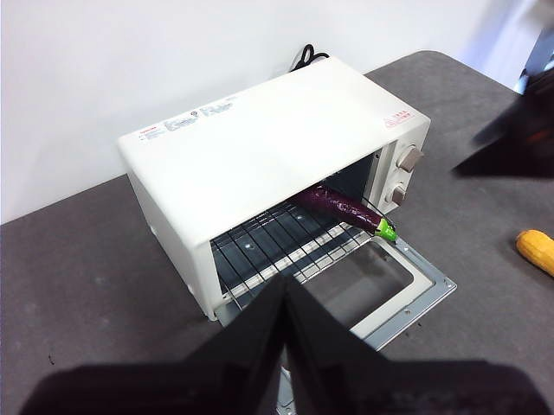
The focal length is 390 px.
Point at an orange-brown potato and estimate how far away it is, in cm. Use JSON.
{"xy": [537, 251], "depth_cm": 59.7}
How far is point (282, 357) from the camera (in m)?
0.12
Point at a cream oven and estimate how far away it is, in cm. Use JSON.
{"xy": [260, 139], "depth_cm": 49.7}
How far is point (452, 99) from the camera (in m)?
0.91
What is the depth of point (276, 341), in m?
0.10
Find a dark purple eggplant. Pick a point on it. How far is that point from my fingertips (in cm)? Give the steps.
Where the fingertips would meet: at (286, 302), depth ≈ 12.3 cm
Dark purple eggplant: at (342, 207), depth ≈ 54.8 cm
Ahead = object depth - fingertip depth = 54.8 - 12.3 = 42.5 cm
Right of the fingertips ≈ 8.1 cm
Down from the fingertips ≈ -3.1 cm
Distance = √(ahead² + right² + down²) = √(42.5² + 8.1² + (-3.1)²) = 43.4 cm
